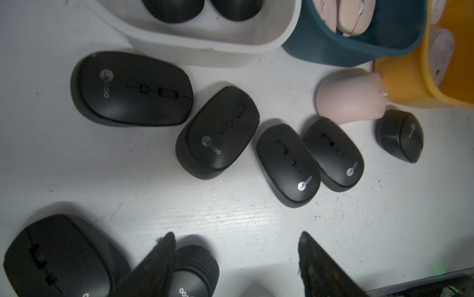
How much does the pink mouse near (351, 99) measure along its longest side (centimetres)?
9.1 cm
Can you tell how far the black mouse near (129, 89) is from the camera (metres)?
0.135 m
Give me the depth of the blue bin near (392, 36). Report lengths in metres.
0.209 m
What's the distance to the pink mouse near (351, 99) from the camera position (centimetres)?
20.1 cm
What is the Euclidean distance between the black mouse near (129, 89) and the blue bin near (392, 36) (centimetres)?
30.6 cm
